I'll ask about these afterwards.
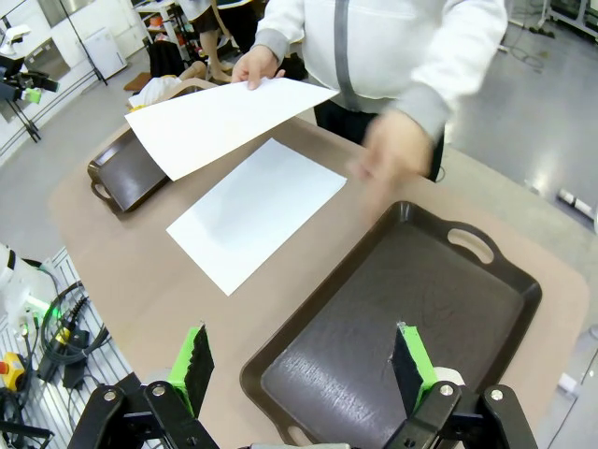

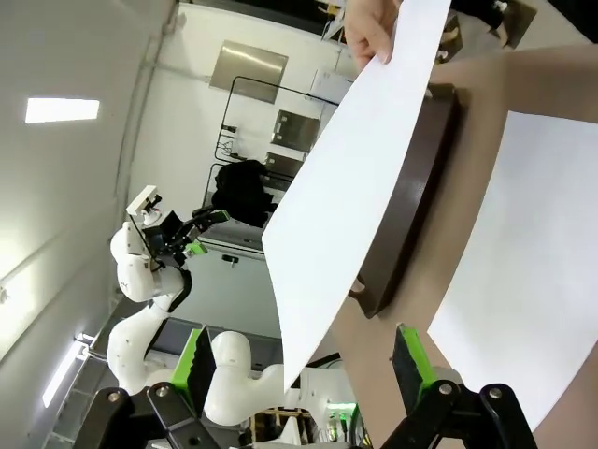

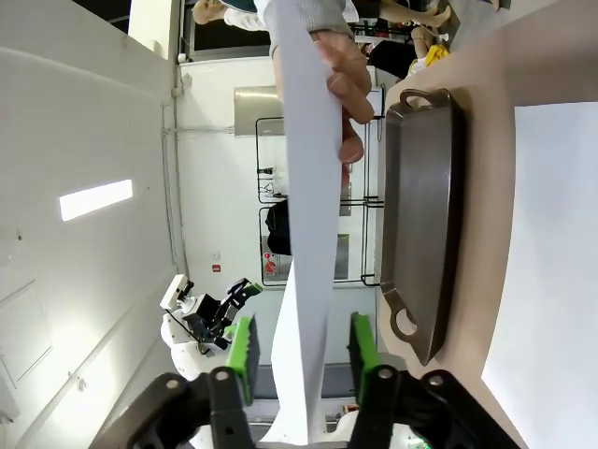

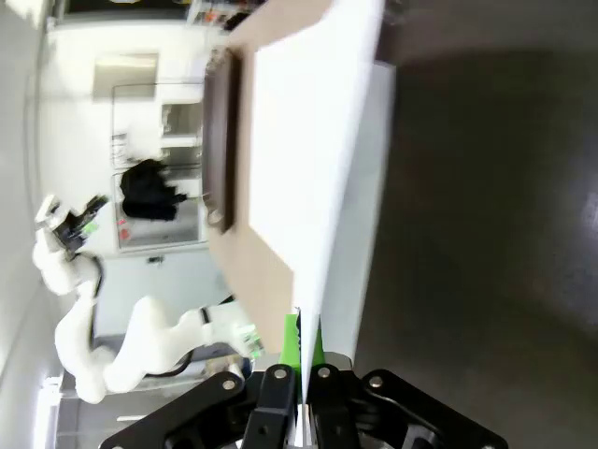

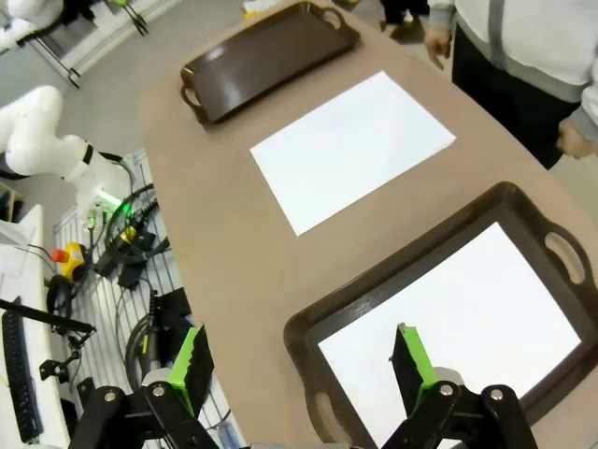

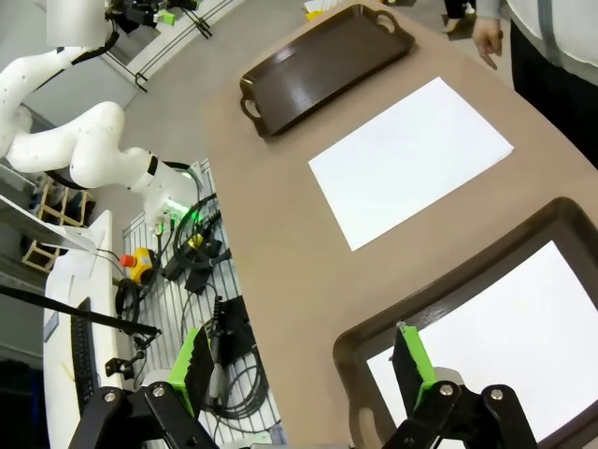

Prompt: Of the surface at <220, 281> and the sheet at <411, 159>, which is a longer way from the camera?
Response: surface at <220, 281>

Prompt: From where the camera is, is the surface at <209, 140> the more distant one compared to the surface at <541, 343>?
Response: Yes.

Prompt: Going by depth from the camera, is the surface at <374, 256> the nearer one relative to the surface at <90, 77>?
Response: Yes.

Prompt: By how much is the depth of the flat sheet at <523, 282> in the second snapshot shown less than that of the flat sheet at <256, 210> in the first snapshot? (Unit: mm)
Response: 339

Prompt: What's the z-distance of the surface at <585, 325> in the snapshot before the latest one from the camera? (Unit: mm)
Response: 324

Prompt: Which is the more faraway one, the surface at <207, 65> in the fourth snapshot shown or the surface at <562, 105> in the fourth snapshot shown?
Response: surface at <207, 65> in the fourth snapshot shown

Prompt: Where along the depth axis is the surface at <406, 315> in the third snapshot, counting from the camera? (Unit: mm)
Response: 603

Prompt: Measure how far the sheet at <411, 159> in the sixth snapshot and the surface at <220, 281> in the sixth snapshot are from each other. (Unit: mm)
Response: 533

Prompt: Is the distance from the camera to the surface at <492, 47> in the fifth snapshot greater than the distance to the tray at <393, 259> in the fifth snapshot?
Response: Yes.

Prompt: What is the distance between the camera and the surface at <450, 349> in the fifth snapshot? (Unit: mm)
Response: 379

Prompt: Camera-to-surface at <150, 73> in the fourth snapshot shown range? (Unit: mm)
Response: 3568

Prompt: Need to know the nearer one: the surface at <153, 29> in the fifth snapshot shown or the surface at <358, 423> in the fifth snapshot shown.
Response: surface at <358, 423> in the fifth snapshot shown

